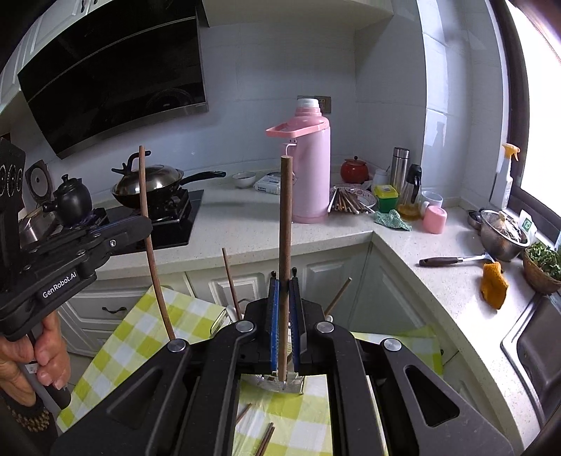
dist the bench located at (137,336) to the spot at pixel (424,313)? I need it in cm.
73.5 cm

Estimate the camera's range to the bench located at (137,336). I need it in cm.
41.3 cm

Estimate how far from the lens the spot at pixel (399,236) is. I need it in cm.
58.0 cm

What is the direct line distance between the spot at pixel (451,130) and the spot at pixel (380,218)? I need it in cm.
49.5 cm

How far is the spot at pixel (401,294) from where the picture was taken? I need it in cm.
53.7 cm

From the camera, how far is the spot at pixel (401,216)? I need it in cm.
67.4 cm

